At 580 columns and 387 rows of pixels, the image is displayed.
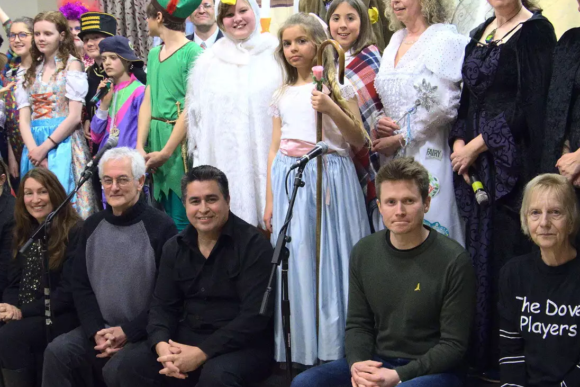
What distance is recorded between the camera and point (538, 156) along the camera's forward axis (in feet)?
9.51

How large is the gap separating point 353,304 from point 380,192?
43 cm

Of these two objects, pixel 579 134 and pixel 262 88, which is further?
pixel 262 88

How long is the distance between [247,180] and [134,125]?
3.22 ft

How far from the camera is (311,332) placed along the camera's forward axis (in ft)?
10.3

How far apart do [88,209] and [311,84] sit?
174cm

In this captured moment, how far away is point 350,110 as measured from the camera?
3125 millimetres

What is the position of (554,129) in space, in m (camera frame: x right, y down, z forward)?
(0.92, -0.22, 2.79)

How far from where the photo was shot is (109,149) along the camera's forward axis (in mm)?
3705

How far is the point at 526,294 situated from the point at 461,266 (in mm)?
229

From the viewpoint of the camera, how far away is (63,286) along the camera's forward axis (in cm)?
360

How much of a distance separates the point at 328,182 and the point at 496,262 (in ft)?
2.35

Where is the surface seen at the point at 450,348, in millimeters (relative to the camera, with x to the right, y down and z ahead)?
(535, 520, 2626)

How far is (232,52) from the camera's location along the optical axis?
361cm

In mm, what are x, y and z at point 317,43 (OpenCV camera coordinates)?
(109, -608, 3175)

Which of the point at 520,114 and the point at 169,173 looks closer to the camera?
the point at 520,114

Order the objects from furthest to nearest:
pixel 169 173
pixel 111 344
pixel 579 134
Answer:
pixel 169 173
pixel 111 344
pixel 579 134

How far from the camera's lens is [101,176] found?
3.50m

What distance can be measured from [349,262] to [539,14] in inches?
46.0

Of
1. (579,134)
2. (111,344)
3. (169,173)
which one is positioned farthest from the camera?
(169,173)

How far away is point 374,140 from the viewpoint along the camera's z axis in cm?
327

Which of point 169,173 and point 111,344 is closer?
point 111,344

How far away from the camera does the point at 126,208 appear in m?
3.51
